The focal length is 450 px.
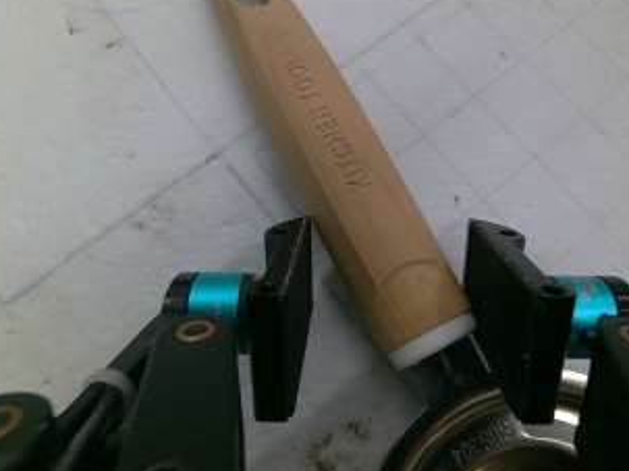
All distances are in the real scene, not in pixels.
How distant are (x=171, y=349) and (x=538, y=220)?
9.3cm

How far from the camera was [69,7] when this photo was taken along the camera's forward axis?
136 mm

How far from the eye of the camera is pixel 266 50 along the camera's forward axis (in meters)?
0.112

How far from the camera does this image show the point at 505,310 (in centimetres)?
7.3

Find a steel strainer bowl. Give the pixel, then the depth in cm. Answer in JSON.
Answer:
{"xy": [468, 447], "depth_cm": 8.1}

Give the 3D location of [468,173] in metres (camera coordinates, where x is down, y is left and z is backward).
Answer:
(-0.016, -0.041, -0.116)

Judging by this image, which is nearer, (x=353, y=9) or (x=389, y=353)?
(x=389, y=353)

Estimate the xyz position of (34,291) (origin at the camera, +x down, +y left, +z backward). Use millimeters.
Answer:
(13, 67, -113)

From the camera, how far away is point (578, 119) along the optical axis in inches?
4.70

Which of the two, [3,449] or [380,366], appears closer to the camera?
[3,449]

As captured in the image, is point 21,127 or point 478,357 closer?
point 478,357

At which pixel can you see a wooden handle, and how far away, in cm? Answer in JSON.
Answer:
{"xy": [347, 181], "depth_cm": 9.5}

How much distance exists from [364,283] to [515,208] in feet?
0.159

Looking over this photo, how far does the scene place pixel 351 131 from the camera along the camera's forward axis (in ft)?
0.319

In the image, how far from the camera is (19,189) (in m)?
0.120

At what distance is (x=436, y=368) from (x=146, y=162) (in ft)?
0.290

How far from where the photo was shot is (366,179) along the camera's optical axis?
0.093 metres

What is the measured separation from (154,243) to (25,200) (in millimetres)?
36

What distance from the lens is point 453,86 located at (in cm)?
12.4
